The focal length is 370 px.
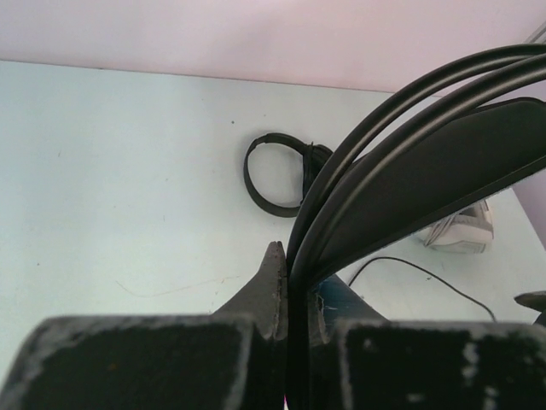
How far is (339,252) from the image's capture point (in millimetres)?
94

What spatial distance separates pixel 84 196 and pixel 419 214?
541 mm

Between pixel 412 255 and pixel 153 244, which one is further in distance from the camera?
pixel 412 255

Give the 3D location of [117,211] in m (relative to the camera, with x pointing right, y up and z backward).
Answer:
(-0.220, -0.009, -0.542)

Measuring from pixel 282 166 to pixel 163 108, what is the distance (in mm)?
228

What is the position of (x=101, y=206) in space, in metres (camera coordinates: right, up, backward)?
(-0.240, -0.002, -0.539)

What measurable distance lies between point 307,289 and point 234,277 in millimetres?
464

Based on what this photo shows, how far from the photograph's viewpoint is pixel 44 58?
617 millimetres

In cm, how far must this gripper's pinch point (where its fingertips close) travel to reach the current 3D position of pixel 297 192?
50.5

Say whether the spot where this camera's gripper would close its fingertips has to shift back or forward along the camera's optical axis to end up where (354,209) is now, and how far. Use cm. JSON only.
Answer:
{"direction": "back", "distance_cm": 5.3}

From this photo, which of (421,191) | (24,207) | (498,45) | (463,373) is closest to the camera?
(463,373)

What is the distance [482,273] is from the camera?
0.69m

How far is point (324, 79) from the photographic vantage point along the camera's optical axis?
78.6cm

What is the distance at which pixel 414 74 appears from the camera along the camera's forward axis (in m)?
0.83

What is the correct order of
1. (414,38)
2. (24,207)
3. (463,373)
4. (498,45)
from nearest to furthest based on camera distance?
(463,373), (24,207), (414,38), (498,45)

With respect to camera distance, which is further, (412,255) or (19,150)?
(412,255)

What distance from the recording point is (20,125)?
56.0 cm

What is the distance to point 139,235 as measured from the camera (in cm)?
53.5

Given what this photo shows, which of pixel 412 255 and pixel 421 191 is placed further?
pixel 412 255

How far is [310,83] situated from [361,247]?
750 mm

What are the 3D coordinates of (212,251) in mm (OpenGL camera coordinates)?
(-88, -69, -556)

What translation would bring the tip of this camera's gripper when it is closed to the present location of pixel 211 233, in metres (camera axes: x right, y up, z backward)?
(-0.103, -0.025, -0.419)

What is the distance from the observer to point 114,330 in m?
0.04

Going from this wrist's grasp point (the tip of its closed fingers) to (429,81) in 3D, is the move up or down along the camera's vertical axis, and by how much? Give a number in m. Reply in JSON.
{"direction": "up", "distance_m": 0.053}

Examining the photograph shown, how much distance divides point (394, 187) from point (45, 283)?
0.50 m

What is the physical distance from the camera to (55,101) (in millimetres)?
594

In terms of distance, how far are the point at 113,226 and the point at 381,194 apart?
0.50 meters
